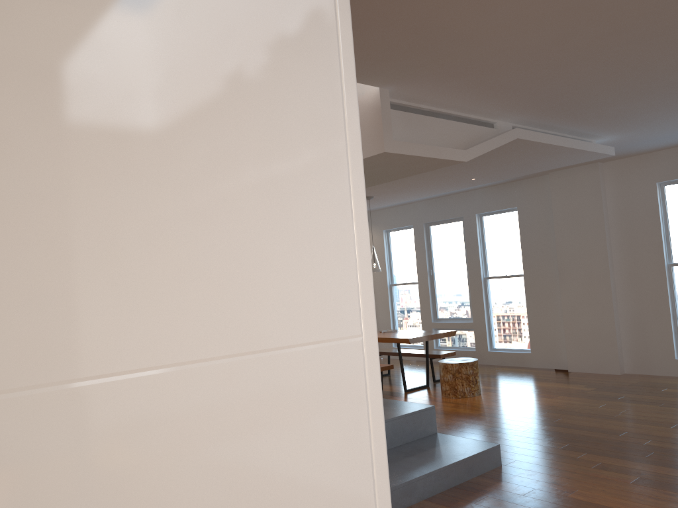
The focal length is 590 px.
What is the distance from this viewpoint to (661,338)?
280 inches

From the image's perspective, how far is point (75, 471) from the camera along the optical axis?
60 cm

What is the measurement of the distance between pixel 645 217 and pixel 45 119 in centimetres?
774

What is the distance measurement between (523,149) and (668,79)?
55.0 inches

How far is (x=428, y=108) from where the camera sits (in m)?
4.46

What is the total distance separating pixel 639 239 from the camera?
7257mm

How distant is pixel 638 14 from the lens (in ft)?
10.2

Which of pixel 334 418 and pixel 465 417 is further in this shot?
pixel 465 417

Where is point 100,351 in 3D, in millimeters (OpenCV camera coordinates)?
(-255, 105, 630)

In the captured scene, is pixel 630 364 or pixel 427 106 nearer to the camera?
pixel 427 106

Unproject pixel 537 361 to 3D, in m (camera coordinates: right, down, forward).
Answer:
(2.83, 1.54, 8.38)

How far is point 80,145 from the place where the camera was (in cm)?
64

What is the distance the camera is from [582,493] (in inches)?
143

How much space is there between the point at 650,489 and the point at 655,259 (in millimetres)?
4231

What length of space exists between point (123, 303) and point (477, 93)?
3994 mm

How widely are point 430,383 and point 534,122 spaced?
3.95 metres

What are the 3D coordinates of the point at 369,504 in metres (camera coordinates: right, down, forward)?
(0.04, 0.36, 0.85)

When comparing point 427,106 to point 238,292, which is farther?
point 427,106

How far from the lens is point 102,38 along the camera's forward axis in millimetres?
663

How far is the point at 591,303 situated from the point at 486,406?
2424 mm

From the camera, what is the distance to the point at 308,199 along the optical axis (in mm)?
830

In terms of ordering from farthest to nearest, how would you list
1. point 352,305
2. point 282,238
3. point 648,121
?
point 648,121 → point 352,305 → point 282,238

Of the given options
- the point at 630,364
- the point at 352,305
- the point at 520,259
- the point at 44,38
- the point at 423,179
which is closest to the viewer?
the point at 44,38
